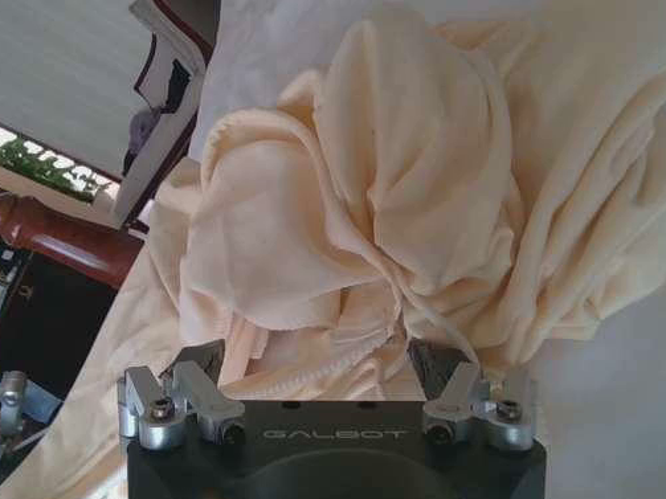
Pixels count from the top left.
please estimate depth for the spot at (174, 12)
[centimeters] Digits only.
280.6
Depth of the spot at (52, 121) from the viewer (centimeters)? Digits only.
408.4
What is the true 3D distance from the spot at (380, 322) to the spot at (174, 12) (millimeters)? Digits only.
3049
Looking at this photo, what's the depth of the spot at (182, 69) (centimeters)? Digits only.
323.4
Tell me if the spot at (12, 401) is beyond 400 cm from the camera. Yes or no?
no
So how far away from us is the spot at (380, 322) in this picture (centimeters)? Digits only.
23.6
